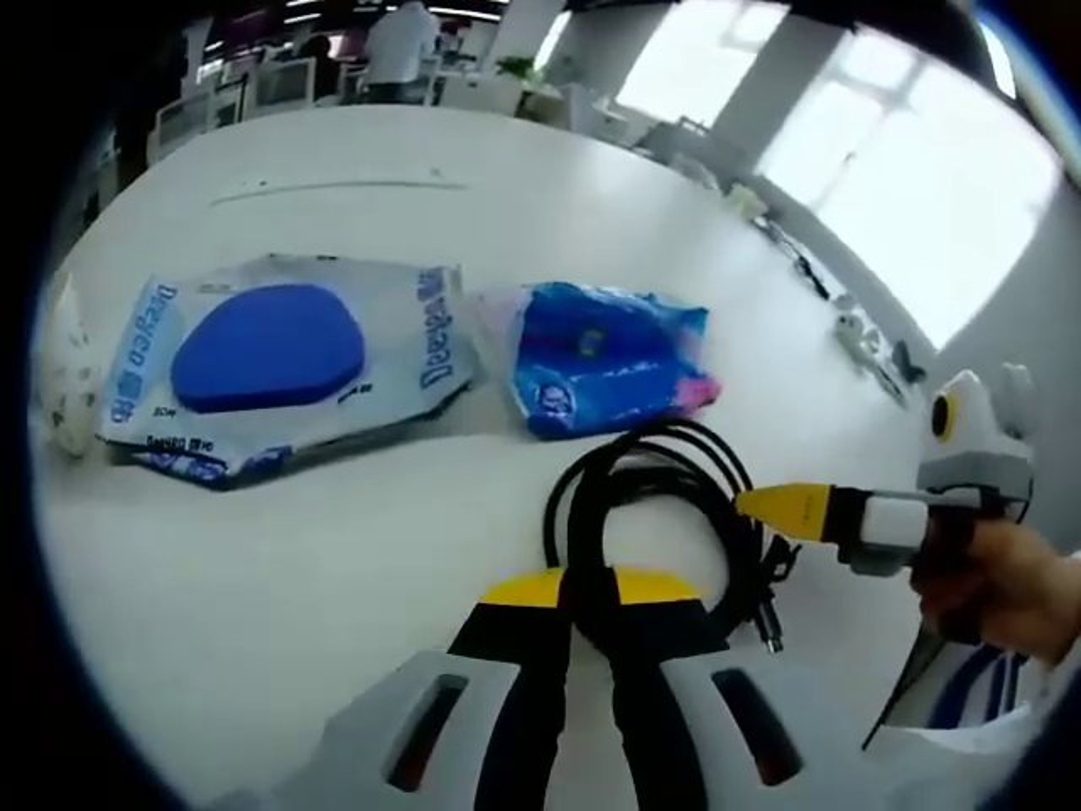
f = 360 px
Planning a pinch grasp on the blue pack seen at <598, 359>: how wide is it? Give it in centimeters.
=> 7.3
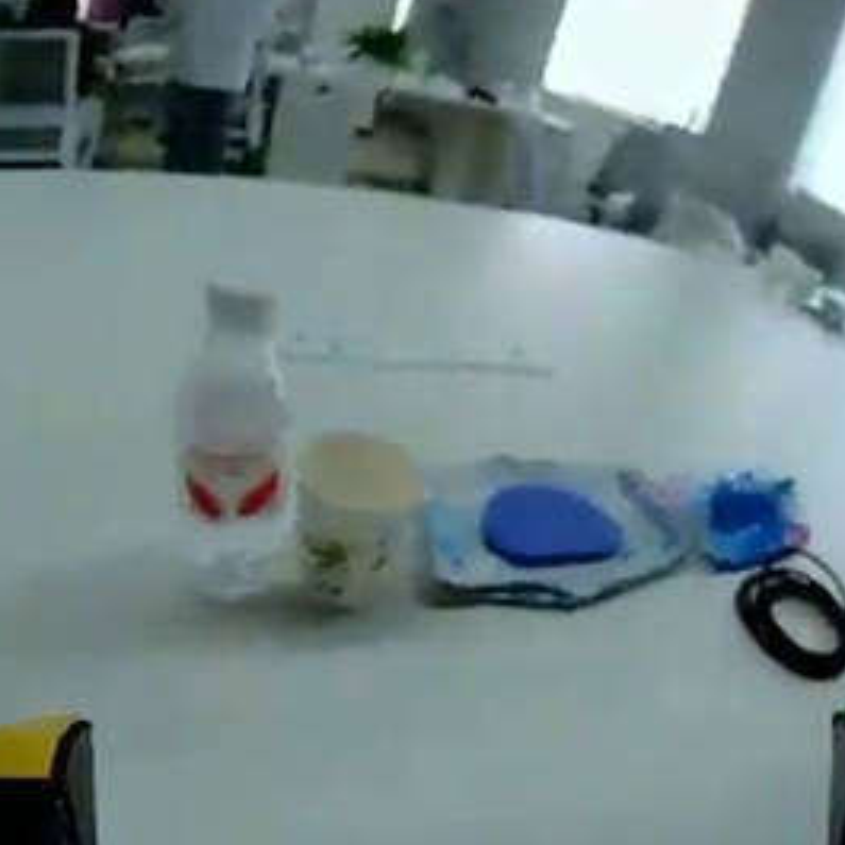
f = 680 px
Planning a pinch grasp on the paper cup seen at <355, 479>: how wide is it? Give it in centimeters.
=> 6.1
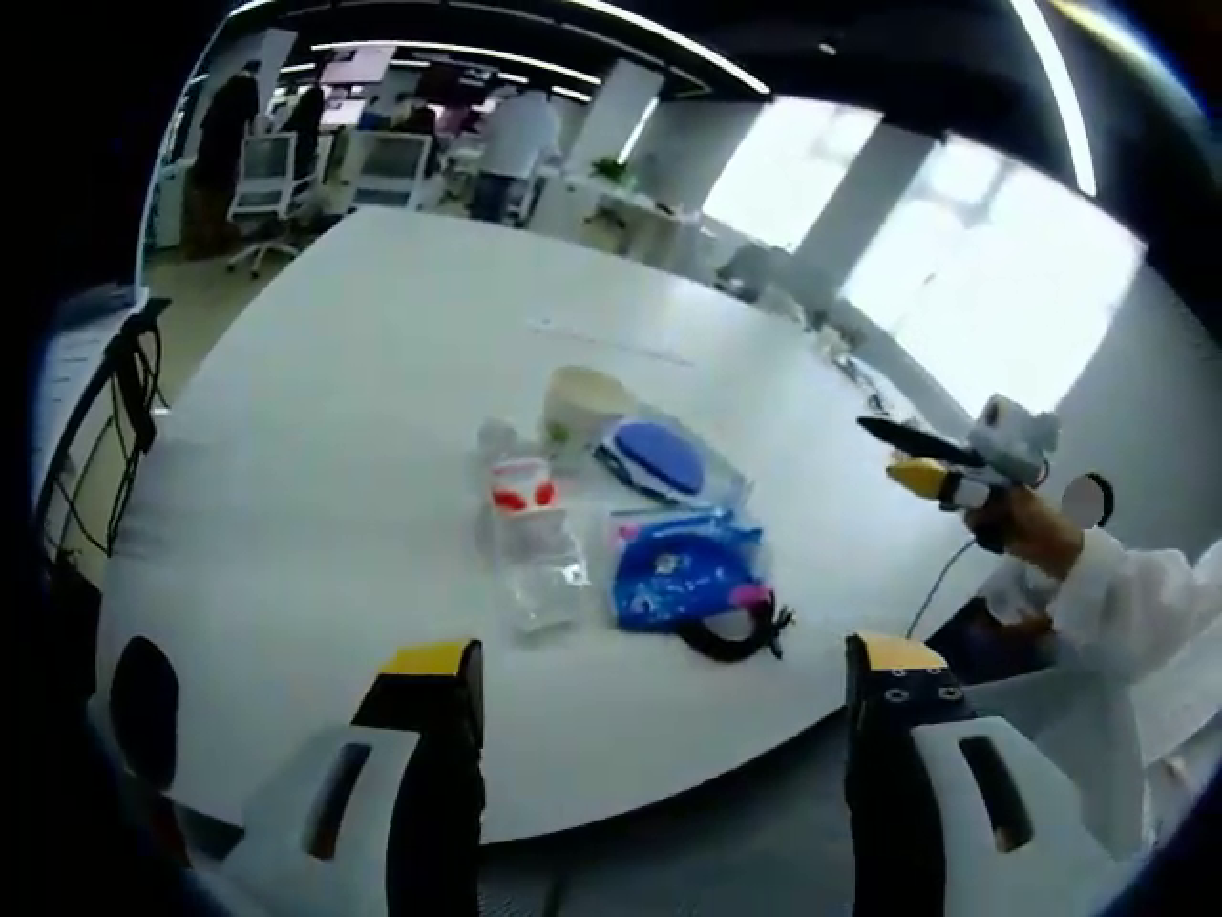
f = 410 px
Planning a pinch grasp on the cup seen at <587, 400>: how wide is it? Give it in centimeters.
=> 8.4
